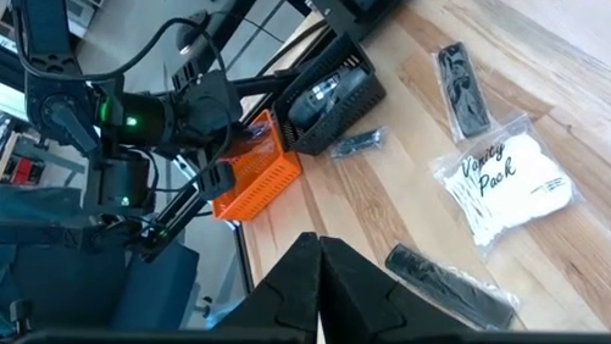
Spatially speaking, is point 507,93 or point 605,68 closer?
point 605,68

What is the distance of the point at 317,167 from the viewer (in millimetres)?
551

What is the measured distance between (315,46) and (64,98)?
40.0 cm

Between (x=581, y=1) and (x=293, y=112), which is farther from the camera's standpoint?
(x=293, y=112)

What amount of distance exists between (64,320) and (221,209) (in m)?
1.191

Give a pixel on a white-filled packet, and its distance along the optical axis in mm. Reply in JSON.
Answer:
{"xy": [507, 179], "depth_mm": 342}

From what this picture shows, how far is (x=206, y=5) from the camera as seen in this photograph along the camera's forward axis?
0.948 m

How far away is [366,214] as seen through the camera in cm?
46.1

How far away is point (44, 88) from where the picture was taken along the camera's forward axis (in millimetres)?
347

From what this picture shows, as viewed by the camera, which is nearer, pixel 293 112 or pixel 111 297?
pixel 293 112

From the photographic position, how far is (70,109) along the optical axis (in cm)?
35.8

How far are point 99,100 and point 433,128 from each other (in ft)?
1.159

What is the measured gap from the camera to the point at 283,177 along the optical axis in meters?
0.556

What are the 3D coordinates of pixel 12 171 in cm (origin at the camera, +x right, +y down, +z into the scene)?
(-292.2, -0.7, 374.5)

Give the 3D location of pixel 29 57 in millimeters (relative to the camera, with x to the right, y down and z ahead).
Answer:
(-249, -103, 343)

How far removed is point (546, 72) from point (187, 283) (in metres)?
1.279

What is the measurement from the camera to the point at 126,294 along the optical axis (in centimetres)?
153.9

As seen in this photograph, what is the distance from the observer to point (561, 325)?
0.969 ft
